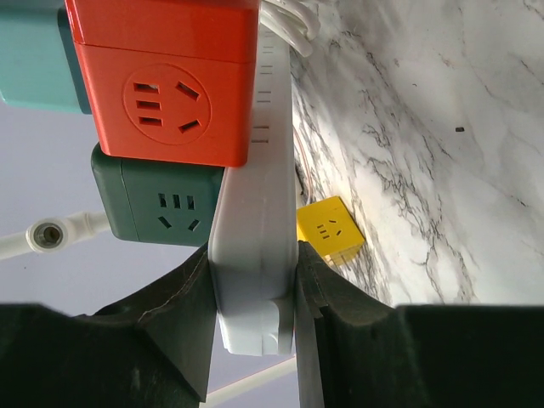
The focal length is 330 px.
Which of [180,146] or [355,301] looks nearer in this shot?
[355,301]

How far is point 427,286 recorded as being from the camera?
10.41 inches

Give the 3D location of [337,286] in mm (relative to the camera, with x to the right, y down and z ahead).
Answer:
(18, 22, 92)

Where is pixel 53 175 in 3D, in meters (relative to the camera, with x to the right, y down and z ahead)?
(-0.460, -0.068, 0.688)

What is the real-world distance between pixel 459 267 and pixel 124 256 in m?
0.65

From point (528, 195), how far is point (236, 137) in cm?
14.5

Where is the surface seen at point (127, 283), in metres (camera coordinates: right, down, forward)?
(-0.309, 0.158, 0.694)

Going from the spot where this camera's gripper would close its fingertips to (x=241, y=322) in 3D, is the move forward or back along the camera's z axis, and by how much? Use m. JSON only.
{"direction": "back", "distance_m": 0.019}

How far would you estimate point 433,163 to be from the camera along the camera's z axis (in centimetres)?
21.4

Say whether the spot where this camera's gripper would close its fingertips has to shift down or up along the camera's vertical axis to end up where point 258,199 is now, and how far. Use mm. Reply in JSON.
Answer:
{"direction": "up", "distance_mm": 22}

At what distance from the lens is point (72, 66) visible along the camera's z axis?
13.0 centimetres

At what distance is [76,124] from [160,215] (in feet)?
2.30

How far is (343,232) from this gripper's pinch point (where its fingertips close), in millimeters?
204

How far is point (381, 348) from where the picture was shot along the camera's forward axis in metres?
0.04

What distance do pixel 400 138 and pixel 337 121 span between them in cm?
8.9

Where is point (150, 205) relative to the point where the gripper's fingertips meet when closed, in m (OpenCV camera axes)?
(-0.051, -0.020, 0.003)

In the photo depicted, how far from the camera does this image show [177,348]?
0.08 meters

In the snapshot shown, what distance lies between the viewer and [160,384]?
7.0 cm

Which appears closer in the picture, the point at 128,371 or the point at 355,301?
the point at 128,371

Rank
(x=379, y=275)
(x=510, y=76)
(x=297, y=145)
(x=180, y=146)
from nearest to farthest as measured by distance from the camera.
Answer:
1. (x=180, y=146)
2. (x=510, y=76)
3. (x=379, y=275)
4. (x=297, y=145)

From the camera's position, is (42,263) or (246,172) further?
(42,263)

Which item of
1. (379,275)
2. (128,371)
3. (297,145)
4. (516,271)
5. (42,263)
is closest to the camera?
(128,371)

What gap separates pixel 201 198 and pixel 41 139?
0.73 metres

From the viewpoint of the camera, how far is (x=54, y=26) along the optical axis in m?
0.12

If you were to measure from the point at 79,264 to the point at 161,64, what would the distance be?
70.1 centimetres

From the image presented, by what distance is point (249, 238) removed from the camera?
111 millimetres

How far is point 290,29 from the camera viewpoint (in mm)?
235
